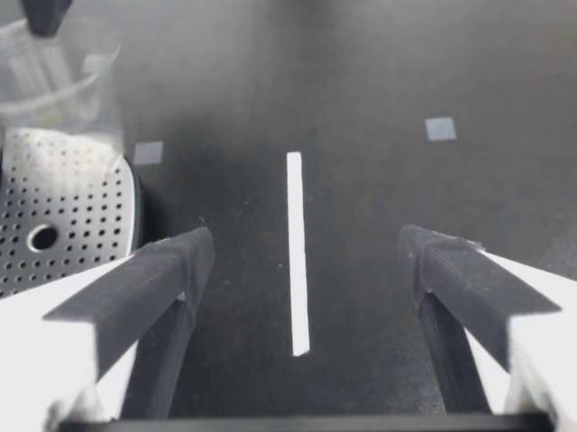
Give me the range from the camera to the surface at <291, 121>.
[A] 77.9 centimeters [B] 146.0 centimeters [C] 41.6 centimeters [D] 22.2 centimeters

[C] 41.6 centimeters

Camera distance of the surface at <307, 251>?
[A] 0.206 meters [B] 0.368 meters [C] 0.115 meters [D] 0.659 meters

[B] 0.368 meters

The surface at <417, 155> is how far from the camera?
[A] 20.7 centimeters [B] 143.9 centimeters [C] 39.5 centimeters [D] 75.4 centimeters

[C] 39.5 centimeters

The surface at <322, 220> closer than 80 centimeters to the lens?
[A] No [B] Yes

[B] Yes

